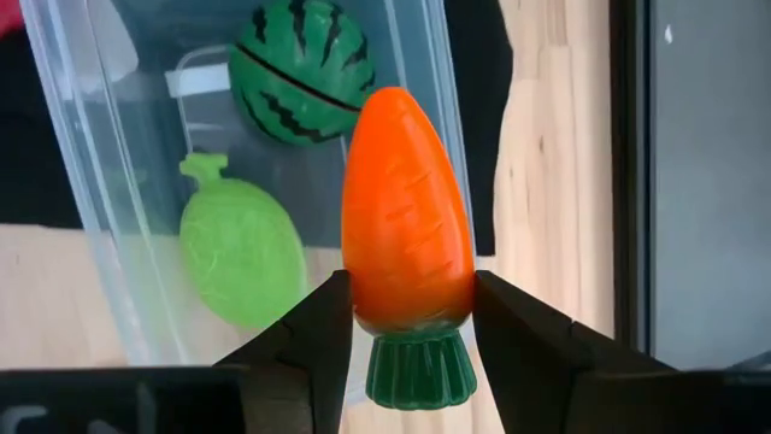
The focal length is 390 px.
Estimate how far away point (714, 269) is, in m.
0.353
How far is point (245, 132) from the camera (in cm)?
20.0
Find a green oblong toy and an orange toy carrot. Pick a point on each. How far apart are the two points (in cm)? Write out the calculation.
Green oblong toy: at (242, 246), depth ≈ 16.2 cm
Orange toy carrot: at (407, 259), depth ≈ 9.6 cm
Difference across the image ≈ 6.4 cm
Depth difference = 16.2 - 9.6 = 6.6 cm
Total distance = √(difference across the image² + depth difference²) = √(6.4² + 6.6²) = 9.2 cm
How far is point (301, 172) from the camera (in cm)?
21.3
